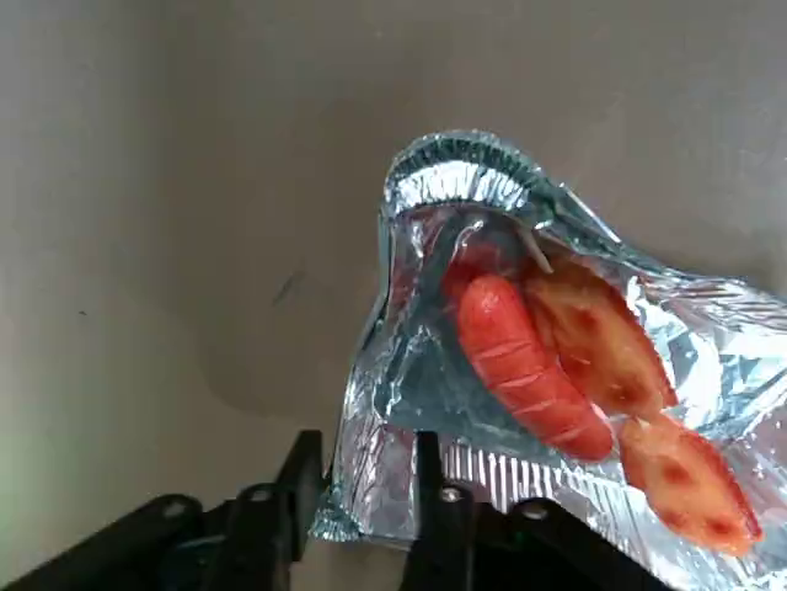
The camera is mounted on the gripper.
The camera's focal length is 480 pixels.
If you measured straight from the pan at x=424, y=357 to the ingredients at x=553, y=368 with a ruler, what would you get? 1.9 in
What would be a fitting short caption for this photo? Gripper approaching food in foil tray
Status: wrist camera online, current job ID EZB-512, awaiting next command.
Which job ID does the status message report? The reported job ID is EZB-512.
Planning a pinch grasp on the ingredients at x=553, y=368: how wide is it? 1.1 in
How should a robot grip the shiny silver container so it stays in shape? Gently, without crushing the thin sides
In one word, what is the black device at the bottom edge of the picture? Gripper
